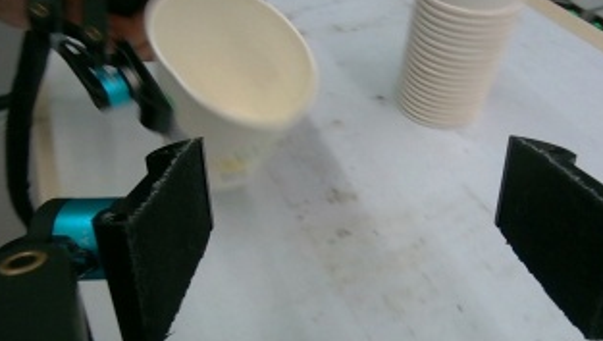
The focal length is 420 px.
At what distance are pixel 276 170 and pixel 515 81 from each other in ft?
0.793

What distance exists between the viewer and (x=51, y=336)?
54mm

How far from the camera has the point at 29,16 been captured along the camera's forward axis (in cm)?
18.4

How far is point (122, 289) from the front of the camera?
7.3cm

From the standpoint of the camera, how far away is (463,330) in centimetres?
22.6

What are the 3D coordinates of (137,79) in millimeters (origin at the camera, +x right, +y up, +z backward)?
(-71, 39, -186)

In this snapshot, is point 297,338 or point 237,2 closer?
point 237,2

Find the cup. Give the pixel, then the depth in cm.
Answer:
(234,72), 19.9 cm

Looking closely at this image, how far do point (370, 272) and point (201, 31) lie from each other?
16.3cm

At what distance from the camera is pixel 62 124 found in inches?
13.76

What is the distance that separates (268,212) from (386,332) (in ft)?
0.355

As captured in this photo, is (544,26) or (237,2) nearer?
(237,2)

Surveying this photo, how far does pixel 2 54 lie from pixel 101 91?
165.8 cm

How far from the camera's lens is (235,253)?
26.3 cm

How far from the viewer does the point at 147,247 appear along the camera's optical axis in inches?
3.03

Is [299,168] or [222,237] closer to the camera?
[222,237]

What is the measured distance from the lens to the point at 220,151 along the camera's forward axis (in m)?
0.194

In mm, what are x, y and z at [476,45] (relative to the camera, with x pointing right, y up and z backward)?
(122, 87, -287)
